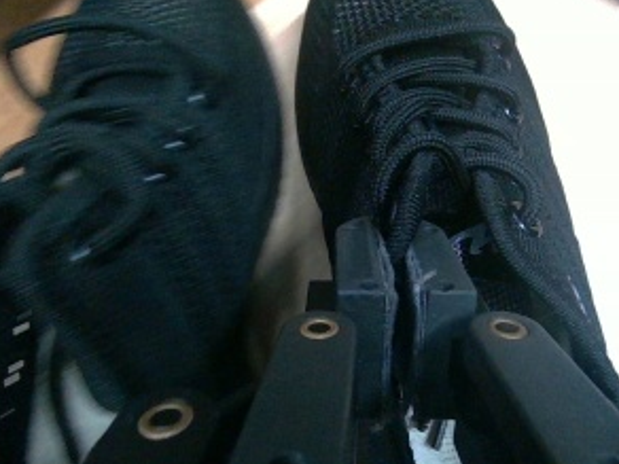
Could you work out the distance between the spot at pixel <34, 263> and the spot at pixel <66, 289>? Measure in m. Roughly 0.009 m
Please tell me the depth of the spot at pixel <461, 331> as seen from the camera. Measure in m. Roughly 0.082 m
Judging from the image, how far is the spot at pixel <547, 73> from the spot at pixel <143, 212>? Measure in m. Roughly 0.201 m
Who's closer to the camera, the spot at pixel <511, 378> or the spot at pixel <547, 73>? The spot at pixel <511, 378>
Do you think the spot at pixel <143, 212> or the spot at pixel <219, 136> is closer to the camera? The spot at pixel <143, 212>
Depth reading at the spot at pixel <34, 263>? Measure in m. Roughly 0.102 m
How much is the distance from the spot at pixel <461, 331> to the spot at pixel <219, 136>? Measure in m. Roughly 0.108 m
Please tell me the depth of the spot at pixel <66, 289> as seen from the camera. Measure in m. Roughly 0.107 m
